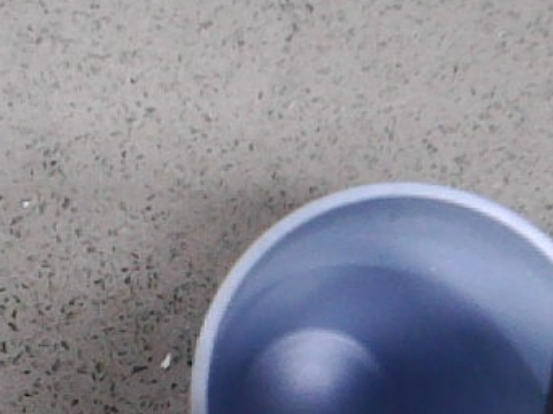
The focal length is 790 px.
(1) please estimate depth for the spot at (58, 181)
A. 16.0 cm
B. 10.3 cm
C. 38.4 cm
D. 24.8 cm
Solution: D
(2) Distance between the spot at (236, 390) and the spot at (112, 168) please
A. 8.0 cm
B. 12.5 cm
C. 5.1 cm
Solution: A
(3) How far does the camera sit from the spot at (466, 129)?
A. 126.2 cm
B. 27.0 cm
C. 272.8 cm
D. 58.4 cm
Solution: B
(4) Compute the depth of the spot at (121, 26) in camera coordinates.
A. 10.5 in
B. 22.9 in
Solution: A
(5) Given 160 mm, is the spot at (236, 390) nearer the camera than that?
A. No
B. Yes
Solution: A
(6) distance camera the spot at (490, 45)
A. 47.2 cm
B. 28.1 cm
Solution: B
